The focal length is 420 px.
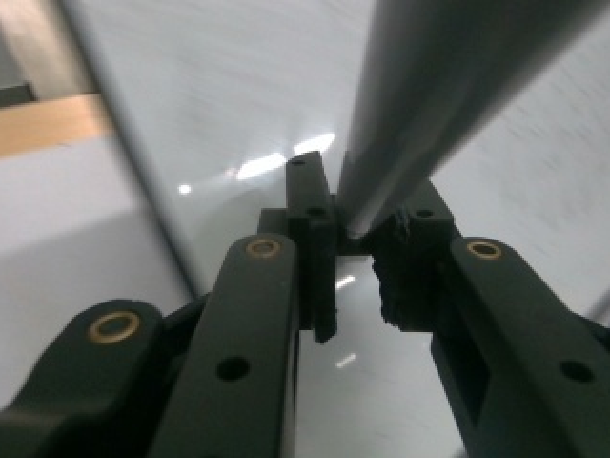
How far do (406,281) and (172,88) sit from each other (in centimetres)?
7.6

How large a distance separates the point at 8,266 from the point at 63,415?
20.2cm

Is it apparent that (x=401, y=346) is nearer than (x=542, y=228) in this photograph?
Yes

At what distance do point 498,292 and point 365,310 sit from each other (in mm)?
56

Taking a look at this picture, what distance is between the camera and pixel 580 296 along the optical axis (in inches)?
6.97

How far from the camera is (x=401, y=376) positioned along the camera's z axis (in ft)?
0.421

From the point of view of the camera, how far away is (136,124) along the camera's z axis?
0.338 feet

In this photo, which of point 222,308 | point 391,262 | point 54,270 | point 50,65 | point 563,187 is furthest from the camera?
point 50,65

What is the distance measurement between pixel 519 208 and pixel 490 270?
4.26 inches

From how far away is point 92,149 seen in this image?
0.920ft

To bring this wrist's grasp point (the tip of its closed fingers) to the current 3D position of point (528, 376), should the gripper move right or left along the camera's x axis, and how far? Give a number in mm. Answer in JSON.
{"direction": "right", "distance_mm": 19}

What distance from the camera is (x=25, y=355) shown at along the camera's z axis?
0.591ft

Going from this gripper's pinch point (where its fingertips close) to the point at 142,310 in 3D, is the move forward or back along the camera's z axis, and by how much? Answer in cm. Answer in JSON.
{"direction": "back", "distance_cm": 4.0}

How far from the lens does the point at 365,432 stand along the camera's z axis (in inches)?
4.72

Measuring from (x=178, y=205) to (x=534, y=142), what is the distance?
0.501 feet

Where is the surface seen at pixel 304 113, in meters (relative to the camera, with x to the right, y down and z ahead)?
(0.000, -0.035, 0.125)

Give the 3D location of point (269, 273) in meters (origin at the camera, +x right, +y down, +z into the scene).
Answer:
(-0.006, 0.008, 0.073)

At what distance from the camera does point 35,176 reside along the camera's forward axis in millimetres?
256

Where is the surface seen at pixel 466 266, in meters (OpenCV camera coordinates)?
(0.029, 0.007, 0.074)

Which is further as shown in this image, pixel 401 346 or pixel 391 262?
pixel 401 346

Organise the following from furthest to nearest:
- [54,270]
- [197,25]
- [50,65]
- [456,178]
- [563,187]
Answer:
[50,65] > [54,270] > [563,187] > [456,178] > [197,25]

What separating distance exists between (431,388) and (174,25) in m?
0.132

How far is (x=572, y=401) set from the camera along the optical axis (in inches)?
1.86

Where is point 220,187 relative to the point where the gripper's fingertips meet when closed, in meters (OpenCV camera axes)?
(-0.032, -0.006, 0.003)

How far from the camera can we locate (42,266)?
212 mm

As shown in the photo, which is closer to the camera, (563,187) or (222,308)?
(222,308)

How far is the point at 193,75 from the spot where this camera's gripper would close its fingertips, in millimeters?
53
